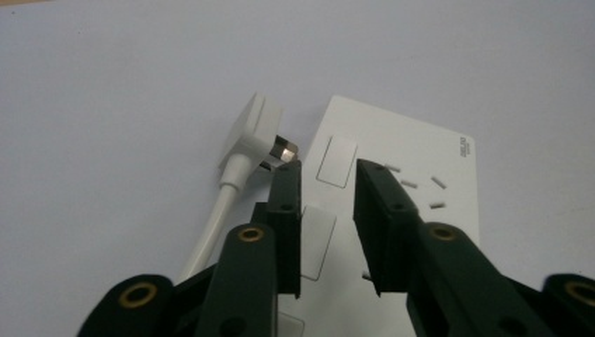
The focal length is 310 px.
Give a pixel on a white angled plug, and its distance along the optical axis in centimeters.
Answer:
[254, 136], 13.8 centimeters

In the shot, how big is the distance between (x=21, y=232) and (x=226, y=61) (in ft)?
0.519

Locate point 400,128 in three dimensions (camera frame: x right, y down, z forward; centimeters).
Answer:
(5.6, -2.2, 16.7)

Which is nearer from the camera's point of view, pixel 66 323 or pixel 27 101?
pixel 66 323

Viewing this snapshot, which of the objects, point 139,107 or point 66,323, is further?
point 139,107

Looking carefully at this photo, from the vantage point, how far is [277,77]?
0.725 ft

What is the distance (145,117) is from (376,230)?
6.33 inches

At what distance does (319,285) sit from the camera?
111 mm

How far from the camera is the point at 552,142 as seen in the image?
21.1cm

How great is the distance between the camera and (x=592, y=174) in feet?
0.645

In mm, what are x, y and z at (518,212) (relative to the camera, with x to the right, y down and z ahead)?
(126, 25, 172)

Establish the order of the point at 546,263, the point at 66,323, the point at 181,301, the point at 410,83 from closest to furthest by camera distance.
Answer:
the point at 181,301 < the point at 66,323 < the point at 546,263 < the point at 410,83

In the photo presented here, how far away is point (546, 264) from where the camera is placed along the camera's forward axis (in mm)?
154

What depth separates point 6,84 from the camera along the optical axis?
0.187 m

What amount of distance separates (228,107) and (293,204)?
0.136 meters

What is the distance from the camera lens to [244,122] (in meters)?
0.142

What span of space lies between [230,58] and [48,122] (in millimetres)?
122

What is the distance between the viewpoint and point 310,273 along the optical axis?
11.3 centimetres
